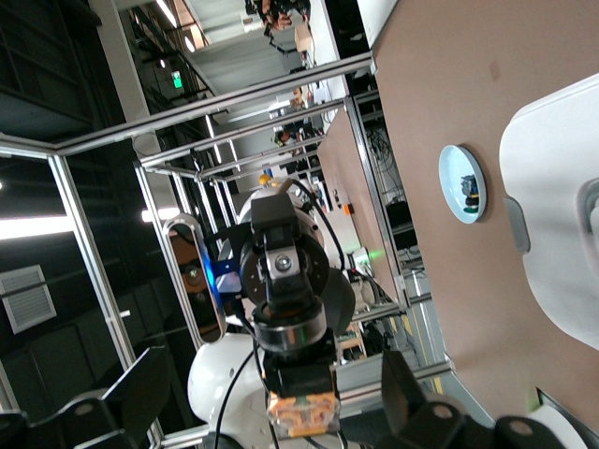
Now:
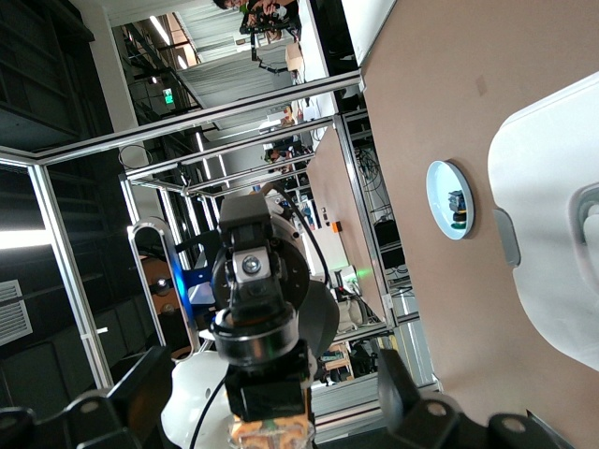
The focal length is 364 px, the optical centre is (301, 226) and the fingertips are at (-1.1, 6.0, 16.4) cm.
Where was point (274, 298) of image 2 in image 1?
[306, 293]
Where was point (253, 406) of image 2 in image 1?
[288, 385]
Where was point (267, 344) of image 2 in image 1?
[300, 333]
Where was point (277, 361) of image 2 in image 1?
[309, 348]
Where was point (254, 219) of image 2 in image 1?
[283, 221]
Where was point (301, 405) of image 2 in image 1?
[329, 384]
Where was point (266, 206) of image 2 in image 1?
[292, 207]
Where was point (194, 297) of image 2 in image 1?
[221, 286]
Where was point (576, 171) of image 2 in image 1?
[583, 165]
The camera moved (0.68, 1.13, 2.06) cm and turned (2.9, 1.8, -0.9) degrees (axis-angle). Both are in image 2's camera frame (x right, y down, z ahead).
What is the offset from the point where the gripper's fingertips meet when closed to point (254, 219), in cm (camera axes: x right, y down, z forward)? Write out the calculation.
In image 1: (283, 221)
Lens distortion: small
Without the rotation = (283, 221) rotated by (-2.9, -1.8, 0.9) degrees = (271, 239)
Shift in y = 239 − 219 = 20 px
Pixels from centre = 239 − 226 = 13 px
Depth = (focal length × move down − pixels from centre × move ahead) / shift = (364 × 1.13 − 13 × 2.06) / 20 = (411.32 − 26.78) / 20 = 384.54 / 20 = 19.2 cm
Right of the camera = (x − centre x) × depth / focal length = (254 − 301) × 19.2 / 364 = -2.5 cm
Down from the camera = (y − centre y) × depth / focal length = (219 − 226) × 19.2 / 364 = -0.4 cm
From the fingertips = (right, down, depth) − fingertips = (-2.5, -0.4, 19.2) − (-1.1, 6.0, 16.4) = (-1.4, -6.4, 2.8) cm
Between the fingers? no
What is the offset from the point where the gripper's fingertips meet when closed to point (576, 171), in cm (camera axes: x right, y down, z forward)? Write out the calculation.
In image 1: (583, 165)
Lens distortion: small
Without the rotation = (583, 165) rotated by (-2.9, -1.8, 0.9) degrees = (564, 189)
Shift in y = 189 − 171 = 18 px
Pixels from centre = 189 − 226 = -37 px
Depth = (focal length × move down − pixels from centre × move ahead) / shift = (364 × 1.13 − (-37) × 2.06) / 18 = (411.32 − (-76.22)) / 18 = 487.54 / 18 = 27.1 cm
Right of the camera ≈ 20.7 cm
Down from the camera ≈ -4.1 cm
From the fingertips = (right, down, depth) − fingertips = (20.7, -4.1, 27.1) − (-1.1, 6.0, 16.4) = (21.8, -10.1, 10.7) cm
Between the fingers? no
